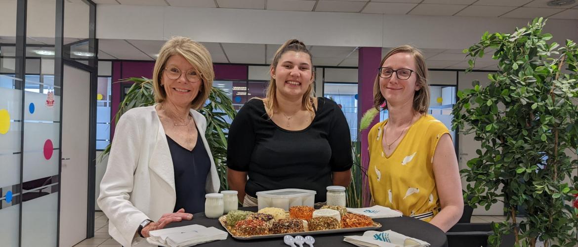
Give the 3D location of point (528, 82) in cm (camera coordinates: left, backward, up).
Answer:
(-161, -257, 28)

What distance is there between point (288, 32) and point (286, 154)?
410 centimetres

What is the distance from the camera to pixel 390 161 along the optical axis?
5.76ft

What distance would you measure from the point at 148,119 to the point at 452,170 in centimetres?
129

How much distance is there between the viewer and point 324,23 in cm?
564

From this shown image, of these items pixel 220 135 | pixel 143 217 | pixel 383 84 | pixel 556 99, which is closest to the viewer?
pixel 143 217

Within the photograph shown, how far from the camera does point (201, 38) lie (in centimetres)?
557

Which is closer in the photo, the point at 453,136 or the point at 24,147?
the point at 24,147

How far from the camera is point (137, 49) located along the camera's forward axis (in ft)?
20.6

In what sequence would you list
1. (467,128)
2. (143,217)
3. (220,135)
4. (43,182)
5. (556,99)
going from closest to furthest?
(143,217) → (556,99) → (220,135) → (43,182) → (467,128)

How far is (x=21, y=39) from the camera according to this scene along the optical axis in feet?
12.3

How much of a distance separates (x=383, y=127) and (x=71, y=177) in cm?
474

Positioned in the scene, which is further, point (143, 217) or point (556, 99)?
point (556, 99)

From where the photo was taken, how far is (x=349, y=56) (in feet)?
21.0

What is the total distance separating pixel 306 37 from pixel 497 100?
11.2ft

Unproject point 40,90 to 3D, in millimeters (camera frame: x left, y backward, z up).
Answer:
(2722, -4203, 360)

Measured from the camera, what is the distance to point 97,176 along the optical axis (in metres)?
6.93

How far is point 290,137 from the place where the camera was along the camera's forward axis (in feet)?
6.03

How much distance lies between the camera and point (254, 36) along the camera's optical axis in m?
5.59

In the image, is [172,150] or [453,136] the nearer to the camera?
[172,150]

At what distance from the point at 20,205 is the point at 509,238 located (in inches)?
178

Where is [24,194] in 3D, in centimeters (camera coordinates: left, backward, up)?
(272, -395, -73)

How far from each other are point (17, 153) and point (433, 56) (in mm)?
6042
